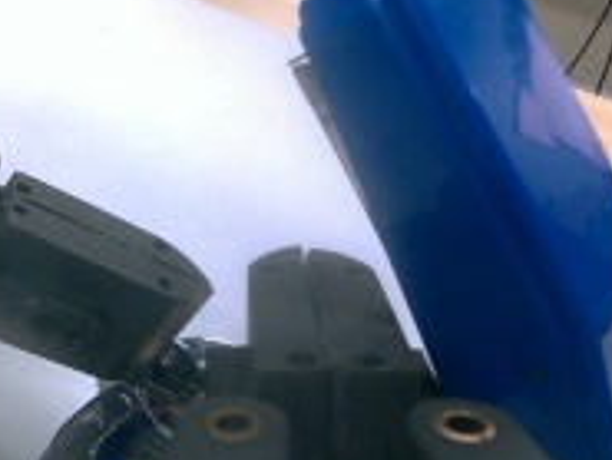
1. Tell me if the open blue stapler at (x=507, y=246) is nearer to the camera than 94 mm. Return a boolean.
True
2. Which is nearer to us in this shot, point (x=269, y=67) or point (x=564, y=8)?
Looks like point (x=269, y=67).
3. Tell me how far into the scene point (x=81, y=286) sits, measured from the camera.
I'd estimate 115 mm.
